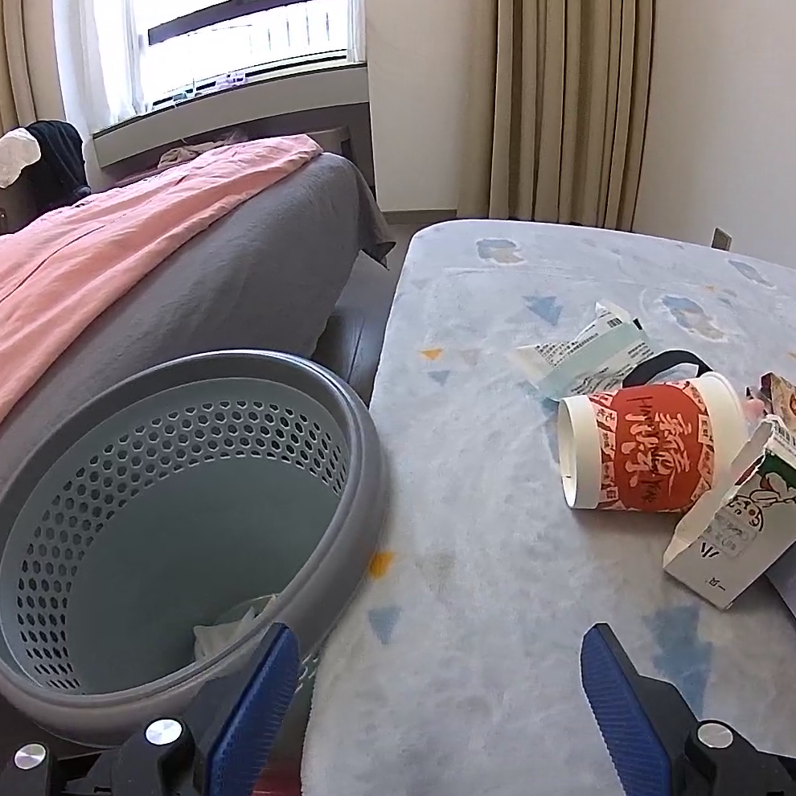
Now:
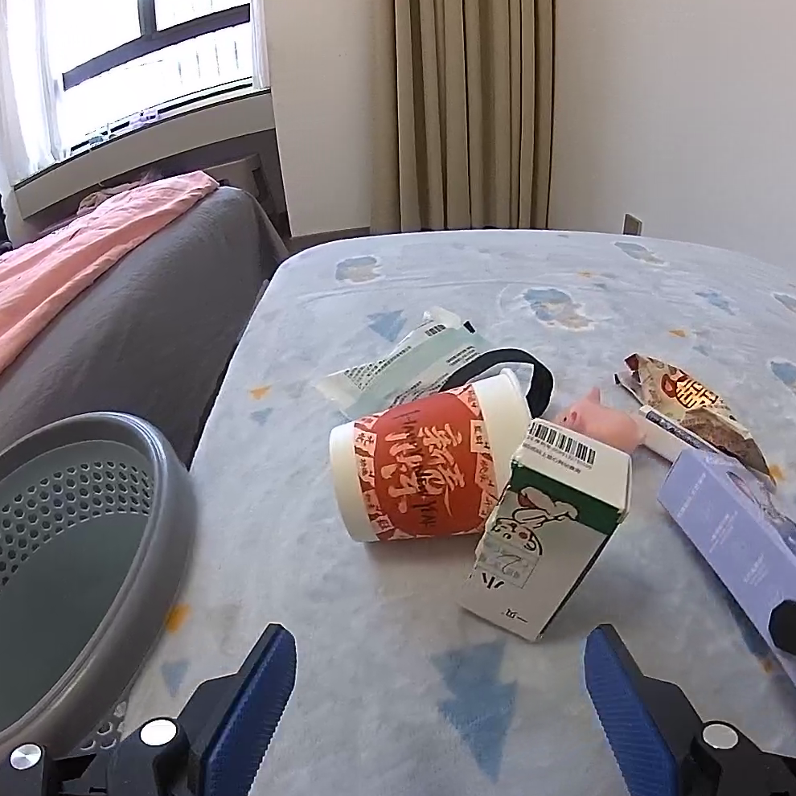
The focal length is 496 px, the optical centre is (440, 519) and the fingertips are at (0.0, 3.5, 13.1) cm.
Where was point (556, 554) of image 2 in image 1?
[772, 532]
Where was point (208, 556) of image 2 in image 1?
[407, 506]
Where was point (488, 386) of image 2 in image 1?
[705, 385]
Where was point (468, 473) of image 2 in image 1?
[693, 459]
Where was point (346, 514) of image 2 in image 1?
[579, 481]
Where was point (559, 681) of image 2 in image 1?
[740, 646]
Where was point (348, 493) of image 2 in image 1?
[588, 462]
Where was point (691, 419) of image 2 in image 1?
out of view
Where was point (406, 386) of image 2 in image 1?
[594, 370]
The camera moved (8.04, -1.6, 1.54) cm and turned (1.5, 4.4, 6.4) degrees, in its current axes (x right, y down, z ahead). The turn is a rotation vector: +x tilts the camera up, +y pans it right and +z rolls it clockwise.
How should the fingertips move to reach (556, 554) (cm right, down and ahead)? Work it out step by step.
In image 1: (772, 532)
Lens distortion: too large to triangulate
Depth by eye ~ 15.8 cm
Right of the camera = (x - centre x) * depth / focal length = (556 - 440) * 15.8 / 496 = 3.7 cm
Down from the camera = (y - centre y) * depth / focal length = (554 - 519) * 15.8 / 496 = 1.1 cm
From the fingertips = (right, down, depth) - fingertips = (3.7, 1.1, 15.8) - (0.0, 3.5, 13.1) = (3.7, -2.4, 2.7) cm
Between the fingers? no
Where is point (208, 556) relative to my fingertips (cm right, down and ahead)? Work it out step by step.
In image 1: (407, 506)
Lens distortion: too large to triangulate
Depth by eye ~ 22.4 cm
Right of the camera ~ -11.4 cm
Down from the camera ~ 1.8 cm
From the fingertips = (right, down, depth) - fingertips = (-11.4, 1.8, 22.4) - (0.0, 3.5, 13.1) = (-11.4, -1.7, 9.3) cm
Between the fingers? no
